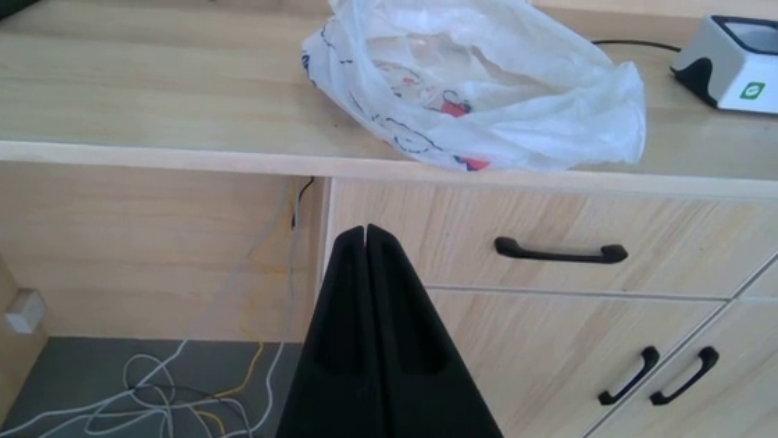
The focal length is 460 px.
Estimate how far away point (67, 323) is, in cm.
120.9
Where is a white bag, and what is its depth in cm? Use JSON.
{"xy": [464, 77], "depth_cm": 48.4}
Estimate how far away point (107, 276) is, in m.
1.09
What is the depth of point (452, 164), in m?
0.34
